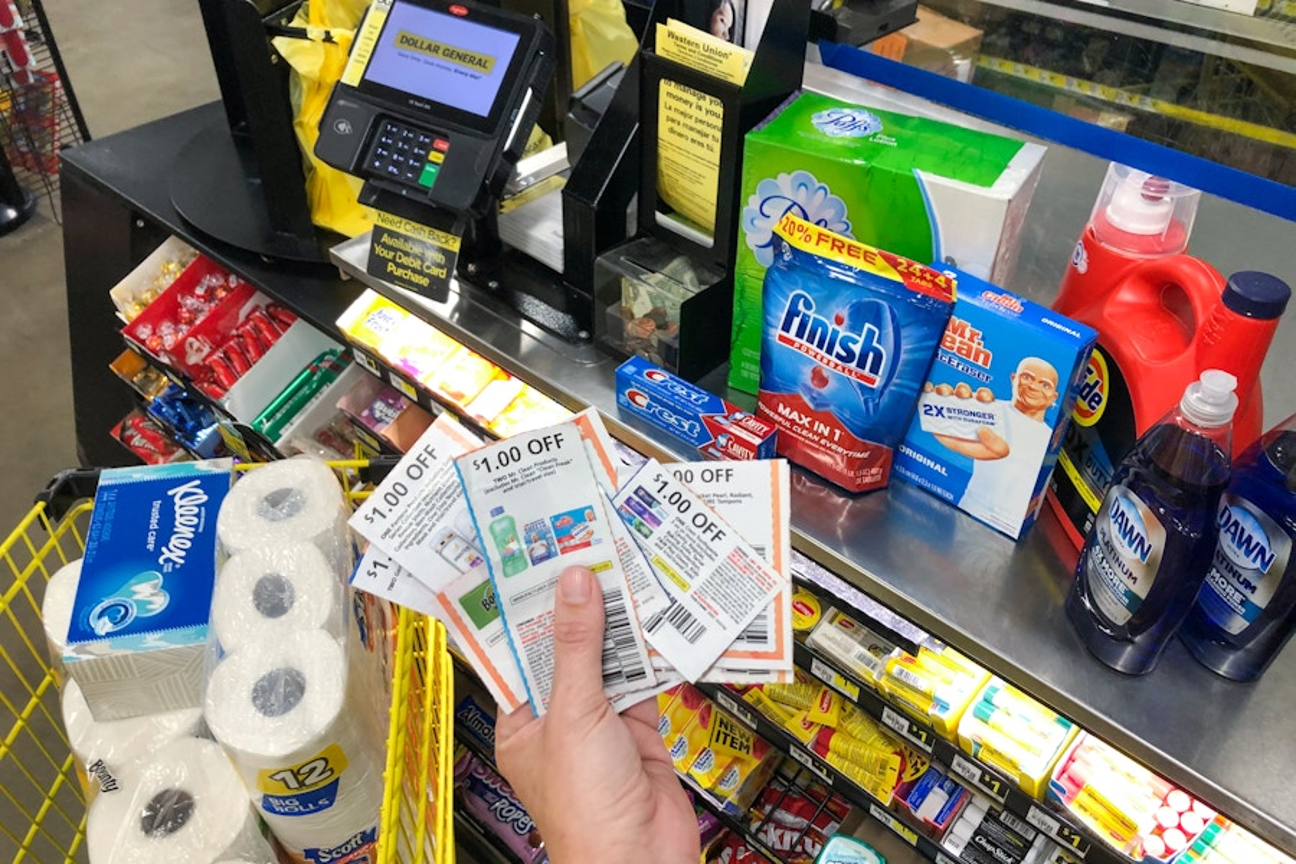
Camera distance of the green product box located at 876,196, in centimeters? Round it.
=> 106cm
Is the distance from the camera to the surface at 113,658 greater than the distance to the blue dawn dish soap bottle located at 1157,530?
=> yes
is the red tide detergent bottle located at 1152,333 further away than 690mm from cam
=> yes
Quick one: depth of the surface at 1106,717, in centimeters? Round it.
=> 96cm
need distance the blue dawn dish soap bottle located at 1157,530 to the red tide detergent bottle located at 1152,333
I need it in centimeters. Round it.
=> 17cm
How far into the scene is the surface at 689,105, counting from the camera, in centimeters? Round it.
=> 114cm
